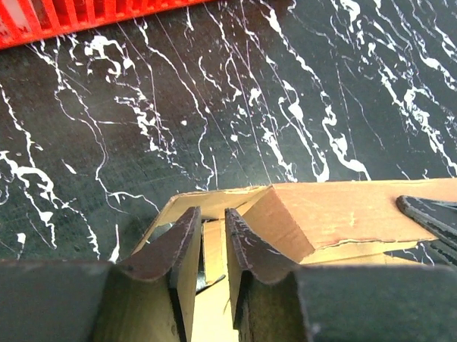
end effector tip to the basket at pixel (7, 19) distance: 19.7 cm
